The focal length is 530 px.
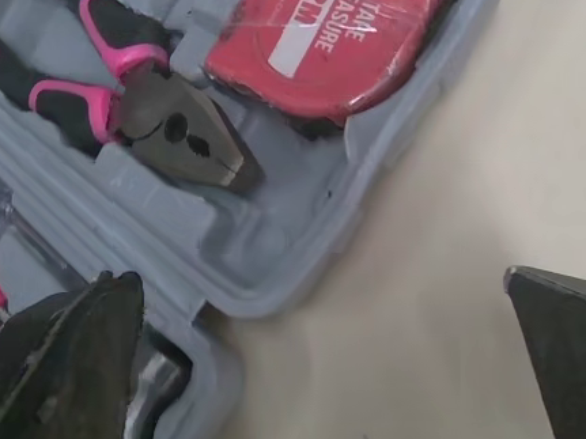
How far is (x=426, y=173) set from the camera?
0.147 meters

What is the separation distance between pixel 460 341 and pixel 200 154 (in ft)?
0.288

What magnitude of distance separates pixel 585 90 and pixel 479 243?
4.8cm

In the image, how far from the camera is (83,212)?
16.8 centimetres

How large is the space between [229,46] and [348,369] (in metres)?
0.098

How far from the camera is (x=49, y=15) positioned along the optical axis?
0.216m

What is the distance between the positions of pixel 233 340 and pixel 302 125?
0.066 metres

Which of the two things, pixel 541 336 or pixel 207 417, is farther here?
pixel 207 417

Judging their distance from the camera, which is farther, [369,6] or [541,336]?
[369,6]

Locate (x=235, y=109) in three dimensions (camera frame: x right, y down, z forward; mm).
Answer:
(-18, -34, 163)

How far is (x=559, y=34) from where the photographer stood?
0.466 ft

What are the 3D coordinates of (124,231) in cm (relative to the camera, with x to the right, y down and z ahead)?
(-5.1, 0.4, 16.0)

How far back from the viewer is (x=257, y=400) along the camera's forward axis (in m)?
0.152

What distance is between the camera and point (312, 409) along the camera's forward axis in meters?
0.146

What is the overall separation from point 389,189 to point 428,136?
18 millimetres

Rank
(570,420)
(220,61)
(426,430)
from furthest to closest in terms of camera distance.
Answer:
(220,61), (426,430), (570,420)

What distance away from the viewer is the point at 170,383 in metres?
0.143

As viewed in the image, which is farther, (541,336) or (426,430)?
(426,430)

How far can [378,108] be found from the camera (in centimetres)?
13.4

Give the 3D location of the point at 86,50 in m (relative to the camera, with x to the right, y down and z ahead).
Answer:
(-0.077, -0.063, 0.198)

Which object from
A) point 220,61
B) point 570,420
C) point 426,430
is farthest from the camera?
point 220,61

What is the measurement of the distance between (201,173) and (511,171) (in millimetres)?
84

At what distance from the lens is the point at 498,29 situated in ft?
0.486
